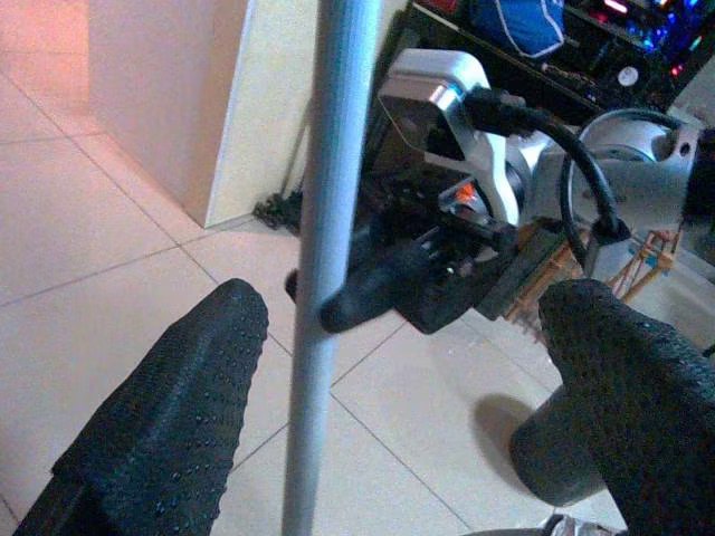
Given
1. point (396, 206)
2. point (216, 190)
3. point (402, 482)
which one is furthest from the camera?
point (216, 190)

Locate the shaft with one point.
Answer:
(330,245)

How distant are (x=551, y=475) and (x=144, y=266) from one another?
98.8 centimetres

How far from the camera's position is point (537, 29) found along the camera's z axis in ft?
3.437

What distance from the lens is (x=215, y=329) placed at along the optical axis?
0.078 metres

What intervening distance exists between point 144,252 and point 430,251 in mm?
951

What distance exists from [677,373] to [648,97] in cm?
137.9

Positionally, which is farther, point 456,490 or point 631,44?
point 631,44

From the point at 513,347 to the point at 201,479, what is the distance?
4.334ft

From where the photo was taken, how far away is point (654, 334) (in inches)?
2.94

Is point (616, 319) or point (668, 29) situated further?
point (668, 29)

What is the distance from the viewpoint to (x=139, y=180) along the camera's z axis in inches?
46.24

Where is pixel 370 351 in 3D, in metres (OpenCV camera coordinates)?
(0.026, 0.201, 1.069)

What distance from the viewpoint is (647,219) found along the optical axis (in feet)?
0.834

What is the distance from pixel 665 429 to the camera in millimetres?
65

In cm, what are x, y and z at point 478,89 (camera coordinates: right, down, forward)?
(5.1, -7.6, 19.2)

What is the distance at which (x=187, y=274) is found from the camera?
102.3 centimetres

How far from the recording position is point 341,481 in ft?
2.770
